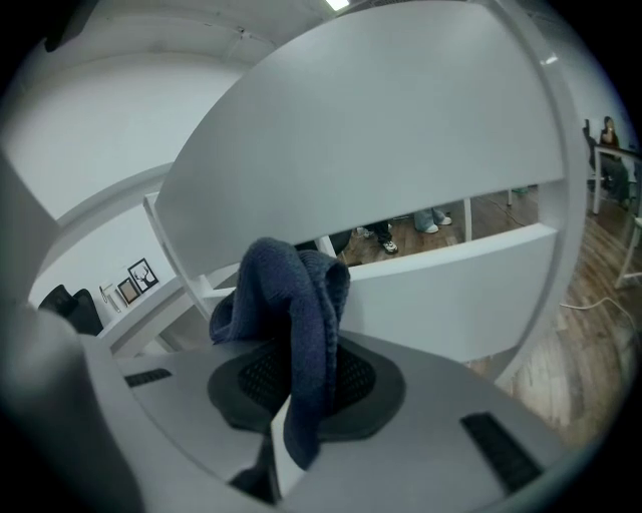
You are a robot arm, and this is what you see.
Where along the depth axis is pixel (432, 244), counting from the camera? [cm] 115.1 cm
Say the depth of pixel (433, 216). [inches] 54.6 in
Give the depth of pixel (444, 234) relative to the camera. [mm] 1187 mm
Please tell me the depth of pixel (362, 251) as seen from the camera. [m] 1.574 m
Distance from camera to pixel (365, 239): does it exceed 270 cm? No
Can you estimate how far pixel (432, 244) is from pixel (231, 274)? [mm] 1494 mm
